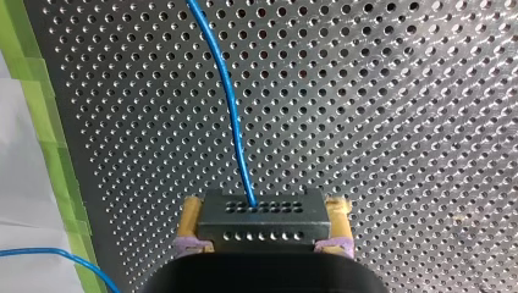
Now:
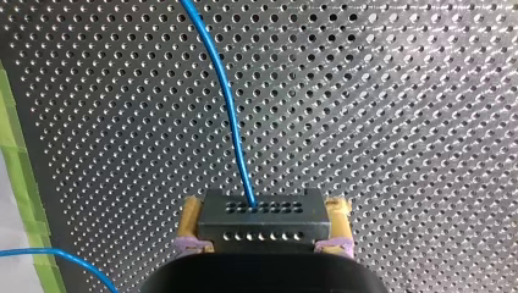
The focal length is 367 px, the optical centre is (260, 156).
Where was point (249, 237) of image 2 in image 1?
moved
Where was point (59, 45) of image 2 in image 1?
[102, 29]
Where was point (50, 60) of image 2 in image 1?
[92, 46]
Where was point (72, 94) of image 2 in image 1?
[116, 83]
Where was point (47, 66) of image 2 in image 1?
[88, 53]
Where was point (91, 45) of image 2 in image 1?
[137, 28]
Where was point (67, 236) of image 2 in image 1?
[110, 235]
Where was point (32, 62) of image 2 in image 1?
[72, 49]
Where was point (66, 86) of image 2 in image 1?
[109, 74]
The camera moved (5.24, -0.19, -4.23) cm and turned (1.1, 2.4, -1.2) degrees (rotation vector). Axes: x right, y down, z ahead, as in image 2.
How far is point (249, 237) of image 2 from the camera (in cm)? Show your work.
In image 1: it moved, so can't triangulate
Depth by eye ≈ 11.3 cm
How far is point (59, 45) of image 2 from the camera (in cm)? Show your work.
In image 1: (102, 29)
Lens distortion: small
Corrected for the turn = (102, 29) rotated by (-1.1, -2.4, 1.2) degrees = (87, 31)
Parallax in x = 87 - 59 = 28 px
Pixels from centre = 87 - 260 = -173 px
Depth = (focal length * move right - pixels from centre * move ahead) / parallax = (367 * 5.24 - (-173) * (-4.23)) / 28 = (1923.08 - 731.79) / 28 = 1191.29 / 28 = 42.5 cm
